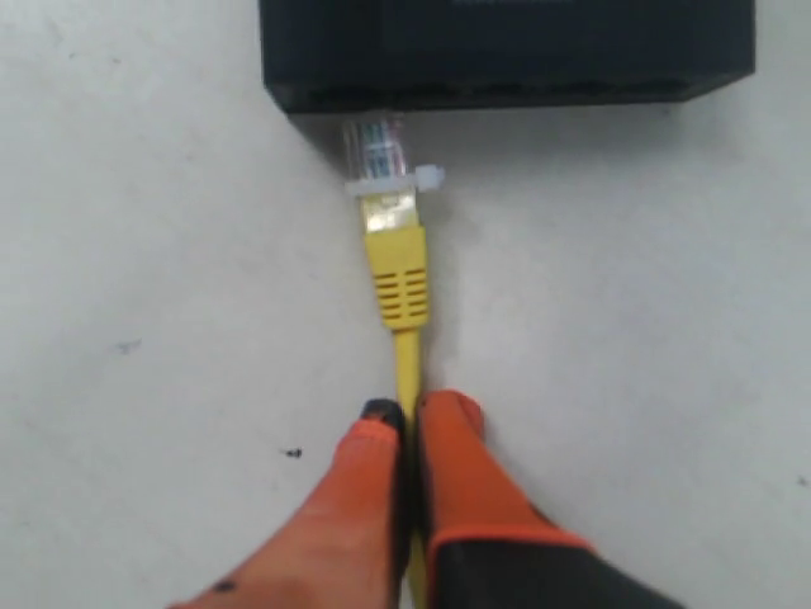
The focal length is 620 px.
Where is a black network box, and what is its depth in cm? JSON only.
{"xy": [338, 56], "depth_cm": 10.2}
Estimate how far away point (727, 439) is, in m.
0.134
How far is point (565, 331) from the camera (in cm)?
13.0
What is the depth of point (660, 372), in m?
0.132
